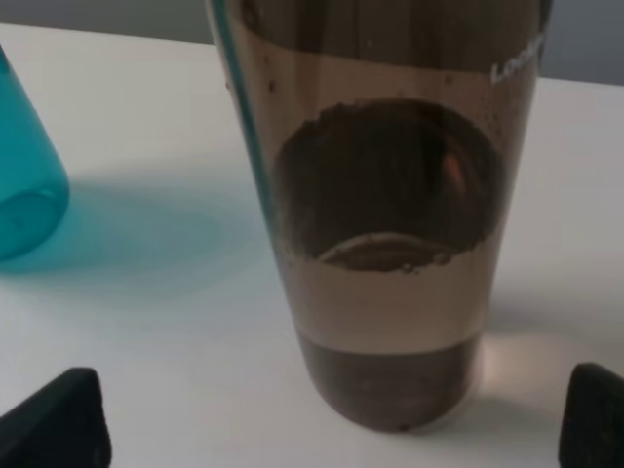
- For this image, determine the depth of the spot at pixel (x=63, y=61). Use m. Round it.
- Close to 0.39 m.
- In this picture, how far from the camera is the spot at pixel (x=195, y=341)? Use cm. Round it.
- 25 cm.
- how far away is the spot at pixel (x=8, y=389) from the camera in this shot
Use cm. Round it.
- Around 24 cm.
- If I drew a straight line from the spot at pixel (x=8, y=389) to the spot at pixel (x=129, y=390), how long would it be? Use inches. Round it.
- Somewhere around 2 in.
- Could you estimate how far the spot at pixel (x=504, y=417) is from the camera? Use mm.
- Roughly 214 mm.
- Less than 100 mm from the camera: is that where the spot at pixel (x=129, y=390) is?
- no
